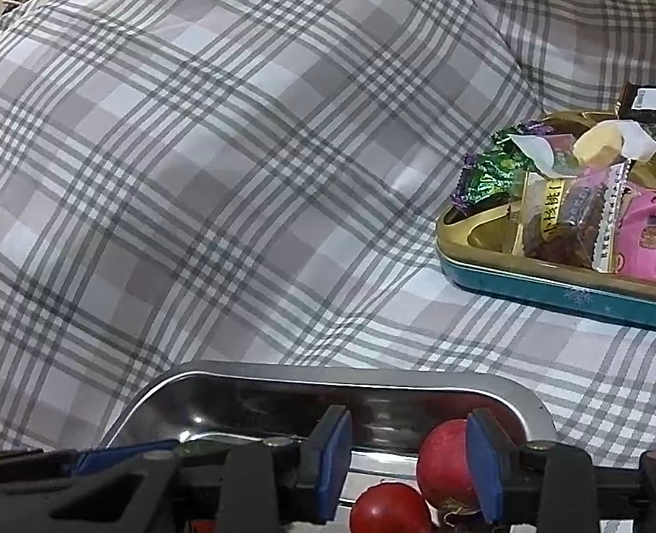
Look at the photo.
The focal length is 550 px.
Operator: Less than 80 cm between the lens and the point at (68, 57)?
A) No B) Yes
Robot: B
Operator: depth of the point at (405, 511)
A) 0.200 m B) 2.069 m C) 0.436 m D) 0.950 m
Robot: A
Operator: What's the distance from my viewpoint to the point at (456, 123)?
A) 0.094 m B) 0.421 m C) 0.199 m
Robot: B
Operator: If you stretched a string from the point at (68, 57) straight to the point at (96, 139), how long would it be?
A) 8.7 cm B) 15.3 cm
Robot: A
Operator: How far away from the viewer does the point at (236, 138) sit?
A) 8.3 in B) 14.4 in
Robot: B
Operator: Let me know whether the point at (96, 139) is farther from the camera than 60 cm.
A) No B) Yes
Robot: A
